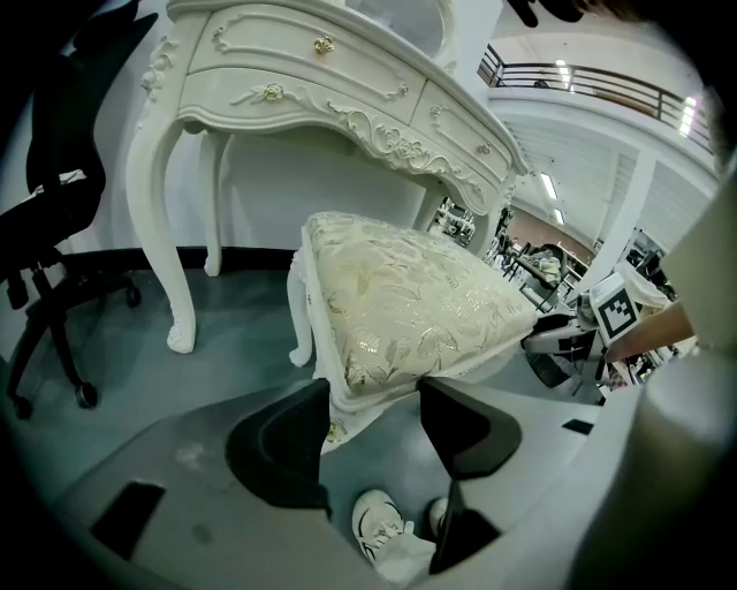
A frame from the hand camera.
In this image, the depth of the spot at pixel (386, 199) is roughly 76.3 cm.
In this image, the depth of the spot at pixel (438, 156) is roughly 31.1 cm.
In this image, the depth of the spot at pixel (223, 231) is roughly 55.1 cm.
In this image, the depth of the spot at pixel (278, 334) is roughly 51.2 cm.
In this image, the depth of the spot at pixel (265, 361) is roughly 43.0 cm.
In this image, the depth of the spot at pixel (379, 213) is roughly 80.1 cm.
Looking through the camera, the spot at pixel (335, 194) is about 65.8 cm away.
